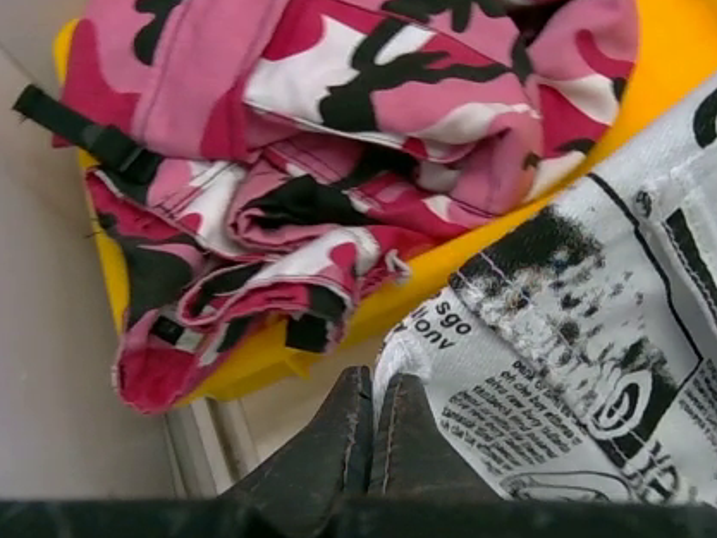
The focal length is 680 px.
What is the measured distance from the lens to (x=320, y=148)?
1.030 feet

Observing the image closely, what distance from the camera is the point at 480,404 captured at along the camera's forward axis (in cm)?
15.3

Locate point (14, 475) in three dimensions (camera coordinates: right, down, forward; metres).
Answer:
(-0.124, 0.075, 0.248)

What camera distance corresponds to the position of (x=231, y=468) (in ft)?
1.161

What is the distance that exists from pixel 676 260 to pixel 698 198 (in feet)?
0.051

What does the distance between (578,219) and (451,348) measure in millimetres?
39

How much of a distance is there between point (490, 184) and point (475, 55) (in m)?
0.069

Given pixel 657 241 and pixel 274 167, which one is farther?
pixel 274 167

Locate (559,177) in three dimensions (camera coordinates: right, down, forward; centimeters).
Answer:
(9.8, -4.4, 32.4)

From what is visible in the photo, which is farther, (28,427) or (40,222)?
(40,222)

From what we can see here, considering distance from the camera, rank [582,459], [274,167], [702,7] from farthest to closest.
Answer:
[702,7] → [274,167] → [582,459]

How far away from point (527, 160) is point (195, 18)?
0.551 ft

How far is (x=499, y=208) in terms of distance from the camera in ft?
0.943

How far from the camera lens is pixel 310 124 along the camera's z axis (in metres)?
0.292

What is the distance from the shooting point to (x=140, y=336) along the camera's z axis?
26.2 cm

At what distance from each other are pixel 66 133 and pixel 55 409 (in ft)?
0.412

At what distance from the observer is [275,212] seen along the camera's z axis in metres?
0.291

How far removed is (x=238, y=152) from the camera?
0.308m

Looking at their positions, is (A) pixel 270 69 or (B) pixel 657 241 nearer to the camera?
(B) pixel 657 241

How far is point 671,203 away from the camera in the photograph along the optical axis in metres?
0.143

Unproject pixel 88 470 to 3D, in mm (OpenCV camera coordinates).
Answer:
(-117, 88, 296)

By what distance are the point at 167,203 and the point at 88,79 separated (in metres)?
0.083

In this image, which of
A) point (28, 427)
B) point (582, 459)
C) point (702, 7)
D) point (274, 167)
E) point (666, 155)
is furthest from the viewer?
point (702, 7)
